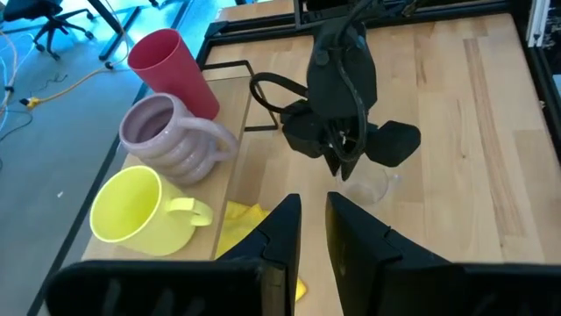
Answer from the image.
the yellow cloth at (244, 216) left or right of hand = left
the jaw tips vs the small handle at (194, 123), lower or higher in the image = lower
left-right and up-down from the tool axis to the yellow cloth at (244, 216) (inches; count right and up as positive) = [-3.2, -8.3]
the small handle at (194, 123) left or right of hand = left
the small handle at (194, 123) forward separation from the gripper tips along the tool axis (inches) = 8.8
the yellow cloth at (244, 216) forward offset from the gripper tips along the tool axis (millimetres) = 346
